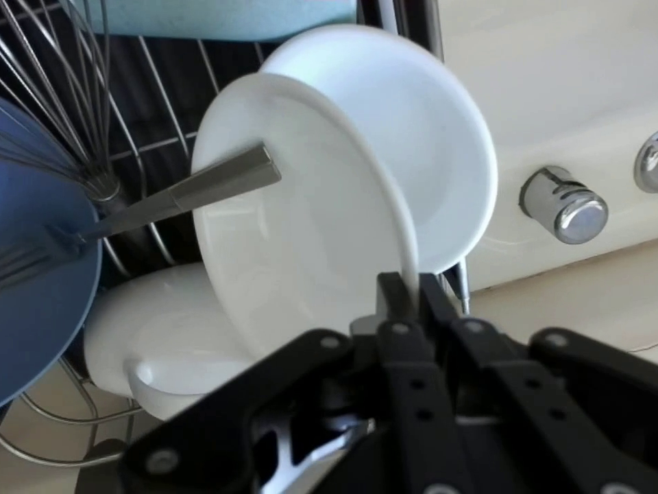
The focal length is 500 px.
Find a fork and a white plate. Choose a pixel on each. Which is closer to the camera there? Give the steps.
Fork: pixel (11, 263), depth ≈ 28.4 cm
White plate: pixel (395, 90), depth ≈ 21.1 cm
Depths: 21.1 < 28.4
Answer: white plate
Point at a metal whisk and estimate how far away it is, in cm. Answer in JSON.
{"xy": [38, 64], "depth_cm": 27.6}
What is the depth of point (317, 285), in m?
0.227
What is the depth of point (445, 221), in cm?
23.9
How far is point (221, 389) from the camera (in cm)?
10.3
